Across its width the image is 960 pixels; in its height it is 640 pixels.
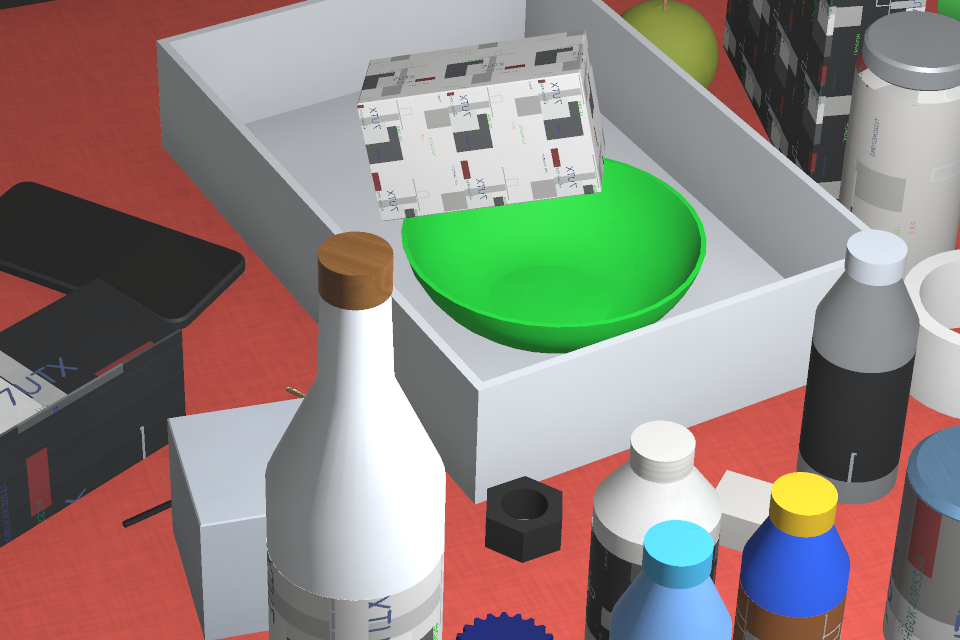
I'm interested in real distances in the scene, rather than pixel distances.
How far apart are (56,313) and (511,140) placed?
265 millimetres

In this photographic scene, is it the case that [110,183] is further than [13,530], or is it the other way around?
[110,183]

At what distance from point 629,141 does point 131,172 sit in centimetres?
30.4

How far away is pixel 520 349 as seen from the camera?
1.529 m

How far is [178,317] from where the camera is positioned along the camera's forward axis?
1559 mm

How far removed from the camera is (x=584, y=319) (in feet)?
5.148

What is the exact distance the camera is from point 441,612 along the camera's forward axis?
3.994ft

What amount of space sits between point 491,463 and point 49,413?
22.6 centimetres

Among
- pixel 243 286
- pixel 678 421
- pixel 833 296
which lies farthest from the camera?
pixel 243 286

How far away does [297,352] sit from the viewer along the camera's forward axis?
1549 mm

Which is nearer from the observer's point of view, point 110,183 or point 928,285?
point 928,285

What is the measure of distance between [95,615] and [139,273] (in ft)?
0.899

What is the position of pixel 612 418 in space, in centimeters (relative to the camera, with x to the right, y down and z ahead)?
(6.9, 5.2, 147.0)

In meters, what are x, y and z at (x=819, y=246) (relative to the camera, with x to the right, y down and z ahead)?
(0.190, -0.041, 1.569)

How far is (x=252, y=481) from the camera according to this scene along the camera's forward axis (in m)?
1.345

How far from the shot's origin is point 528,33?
1.801 metres

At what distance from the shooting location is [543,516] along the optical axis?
4.638 feet
